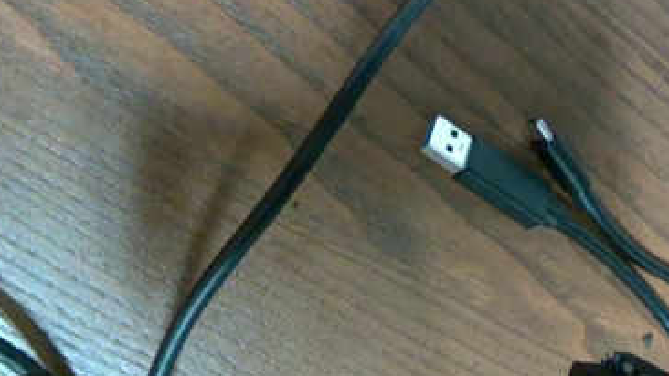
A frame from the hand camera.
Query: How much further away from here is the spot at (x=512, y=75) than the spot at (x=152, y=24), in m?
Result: Approx. 0.025 meters.
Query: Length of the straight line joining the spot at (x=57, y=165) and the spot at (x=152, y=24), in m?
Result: Approx. 0.042 meters.
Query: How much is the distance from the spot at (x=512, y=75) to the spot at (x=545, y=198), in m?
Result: Approx. 0.037 meters.
